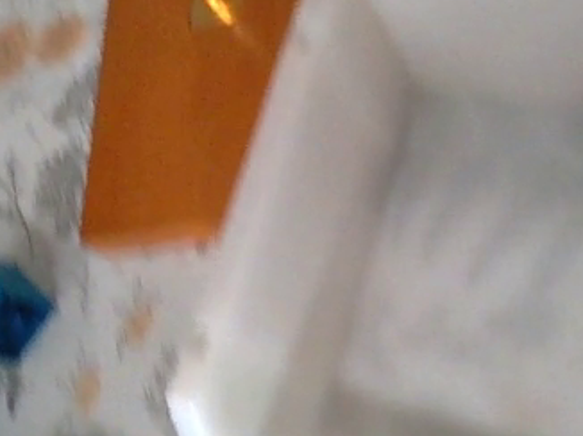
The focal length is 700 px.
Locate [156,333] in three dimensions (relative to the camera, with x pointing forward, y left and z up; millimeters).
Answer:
(283, 55, -47)

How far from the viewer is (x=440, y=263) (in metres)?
0.240

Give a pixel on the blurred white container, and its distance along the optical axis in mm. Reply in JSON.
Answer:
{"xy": [533, 261], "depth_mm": 226}

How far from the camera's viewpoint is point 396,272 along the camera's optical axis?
9.68 inches

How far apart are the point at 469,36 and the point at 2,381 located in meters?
0.244

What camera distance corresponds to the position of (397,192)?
25.3 cm

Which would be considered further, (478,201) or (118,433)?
(118,433)

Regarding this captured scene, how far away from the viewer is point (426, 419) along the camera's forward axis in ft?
0.741

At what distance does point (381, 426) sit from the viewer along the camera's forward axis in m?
0.231

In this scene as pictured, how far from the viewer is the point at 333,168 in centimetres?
21.4

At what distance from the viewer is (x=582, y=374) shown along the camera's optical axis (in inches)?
8.24

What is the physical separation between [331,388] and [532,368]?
6.6 cm

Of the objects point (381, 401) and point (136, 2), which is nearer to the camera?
point (381, 401)

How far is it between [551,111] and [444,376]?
0.097m

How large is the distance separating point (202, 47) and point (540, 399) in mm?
192

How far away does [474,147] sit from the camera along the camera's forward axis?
0.811 feet

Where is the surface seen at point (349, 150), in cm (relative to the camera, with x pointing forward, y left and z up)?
(22.0, -1.8, 2.1)

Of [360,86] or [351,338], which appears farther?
[351,338]
